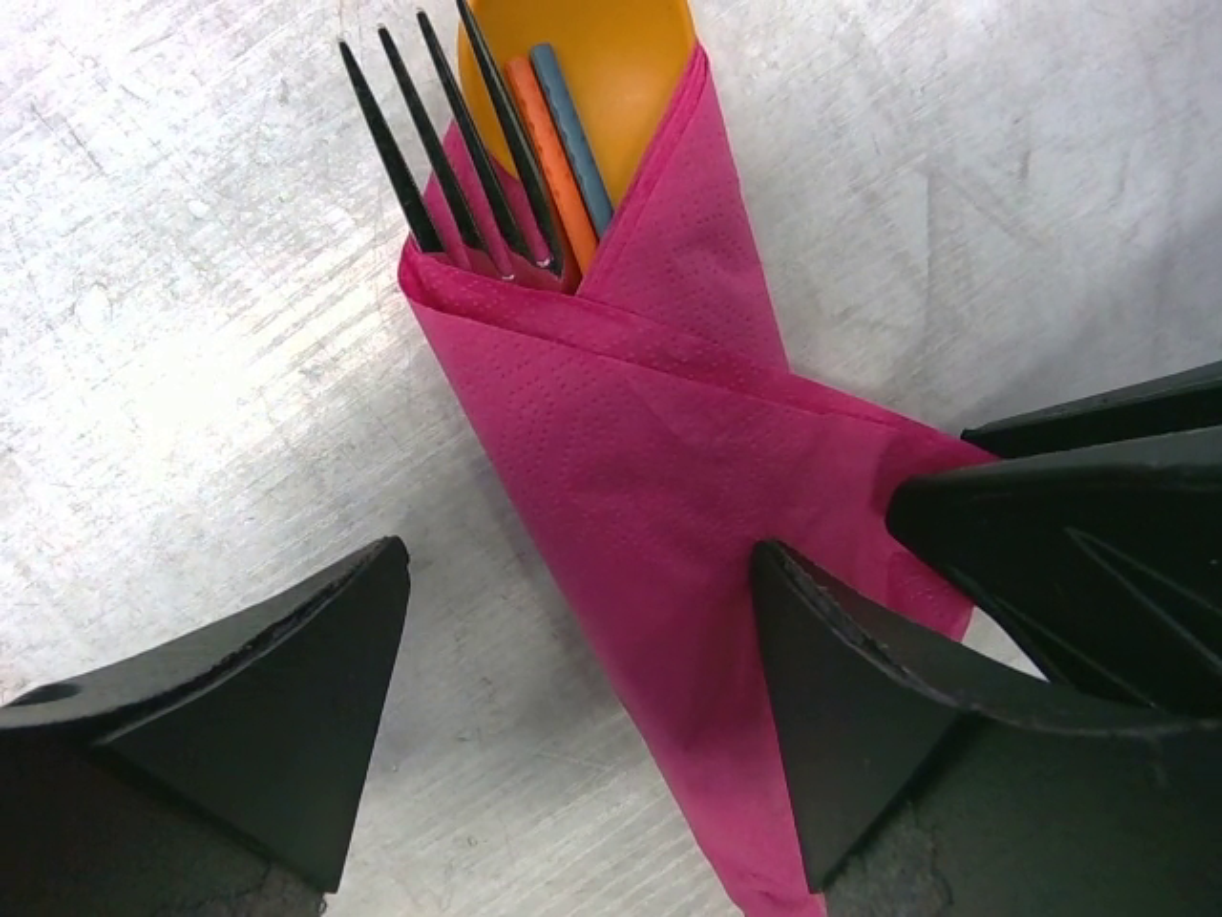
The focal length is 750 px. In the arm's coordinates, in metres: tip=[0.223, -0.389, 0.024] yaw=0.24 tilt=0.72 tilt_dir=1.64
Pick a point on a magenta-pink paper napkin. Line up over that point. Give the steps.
Magenta-pink paper napkin: at (646, 425)
Where the gripper would land: (581, 553)
Gap right in the picture ≈ 0.012 m
Gap up in the picture ≈ 0.026 m
Picture right, in the arm's axes = (cos(yaw), sin(yaw)) = (cos(0.24), sin(0.24)) = (0.971, 0.238)
Picture up, in the arm's axes = (-sin(yaw), cos(yaw)) = (-0.238, 0.971)
Move = gap right · picture right + gap up · picture up = 0.012 · (0.971, 0.238) + 0.026 · (-0.238, 0.971) = (0.005, 0.028) m
Goal = tip + move = (0.223, -0.389) + (0.005, 0.028) = (0.228, -0.361) m
Length of the move = √(0.005² + 0.028²) = 0.028 m
Lined up to begin with (within 0.02 m)? 0.028 ≥ 0.02, so no
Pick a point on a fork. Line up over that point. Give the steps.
Fork: at (405, 186)
Where the gripper would land: (581, 553)
Gap right in the picture ≈ -0.033 m
Gap up in the picture ≈ 0.069 m
Picture right, in the arm's axes = (cos(yaw), sin(yaw)) = (cos(0.24), sin(0.24)) = (0.971, 0.238)
Picture up, in the arm's axes = (-sin(yaw), cos(yaw)) = (-0.238, 0.971)
Move = gap right · picture right + gap up · picture up = -0.033 · (0.971, 0.238) + 0.069 · (-0.238, 0.971) = (-0.048, 0.059) m
Goal = tip + move = (0.223, -0.389) + (-0.048, 0.059) = (0.175, -0.330) m
Length of the move = √((-0.048)² + 0.059²) = 0.076 m
Lined up to begin with (within 0.02 m)? 0.076 ≥ 0.02, so no
